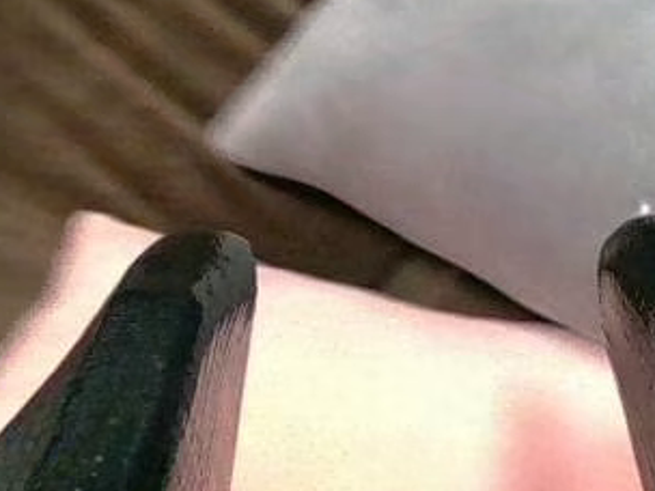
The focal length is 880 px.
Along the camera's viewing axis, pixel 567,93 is 37.6 cm out.
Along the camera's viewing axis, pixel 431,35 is 41.6 cm out.
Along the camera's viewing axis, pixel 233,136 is 49.7 cm out.
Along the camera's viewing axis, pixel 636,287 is 8.9 cm out.
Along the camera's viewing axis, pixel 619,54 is 37.1 cm out.
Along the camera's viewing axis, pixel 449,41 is 41.0 cm out.
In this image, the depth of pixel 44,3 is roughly 47.6 cm.
